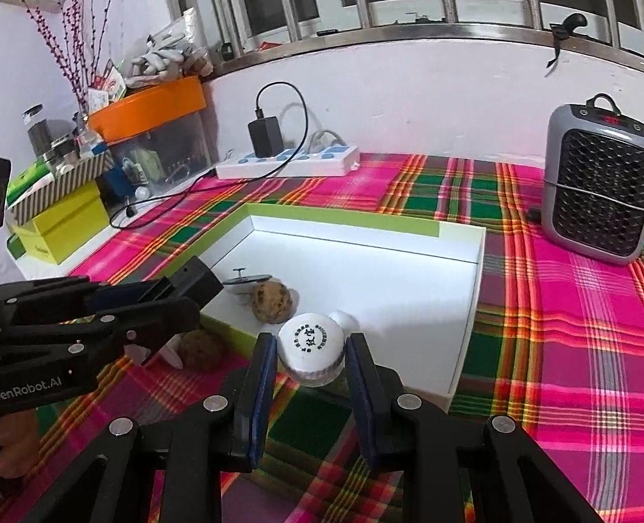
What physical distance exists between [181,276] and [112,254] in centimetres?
32.2

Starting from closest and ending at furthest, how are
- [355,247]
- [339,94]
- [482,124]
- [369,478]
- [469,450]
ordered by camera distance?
1. [469,450]
2. [369,478]
3. [355,247]
4. [482,124]
5. [339,94]

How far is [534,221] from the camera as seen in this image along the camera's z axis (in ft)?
0.917

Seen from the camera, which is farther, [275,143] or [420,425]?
[275,143]

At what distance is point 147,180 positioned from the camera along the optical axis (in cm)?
56.0

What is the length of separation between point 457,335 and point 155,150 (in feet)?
1.992

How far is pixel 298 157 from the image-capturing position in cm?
48.5

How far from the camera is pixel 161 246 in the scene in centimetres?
36.9

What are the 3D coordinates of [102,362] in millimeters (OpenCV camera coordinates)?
(-89, 42, 102)

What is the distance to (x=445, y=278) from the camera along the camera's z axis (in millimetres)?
232

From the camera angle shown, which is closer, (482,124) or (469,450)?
(469,450)

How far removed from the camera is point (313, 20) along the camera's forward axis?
0.498 metres

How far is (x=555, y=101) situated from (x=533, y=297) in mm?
348

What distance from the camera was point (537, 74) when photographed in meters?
0.320

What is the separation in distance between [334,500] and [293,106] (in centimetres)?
59.0

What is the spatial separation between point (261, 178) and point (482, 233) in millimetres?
380

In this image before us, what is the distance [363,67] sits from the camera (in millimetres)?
445

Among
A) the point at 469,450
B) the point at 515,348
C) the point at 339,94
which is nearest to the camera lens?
the point at 469,450

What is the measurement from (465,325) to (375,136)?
0.408 metres

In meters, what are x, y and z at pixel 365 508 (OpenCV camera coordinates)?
(0.022, 0.116, 0.114)

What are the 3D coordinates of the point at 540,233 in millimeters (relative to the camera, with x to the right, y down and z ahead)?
(223, -29, 264)

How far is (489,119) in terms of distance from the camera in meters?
0.401

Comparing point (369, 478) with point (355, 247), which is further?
point (355, 247)
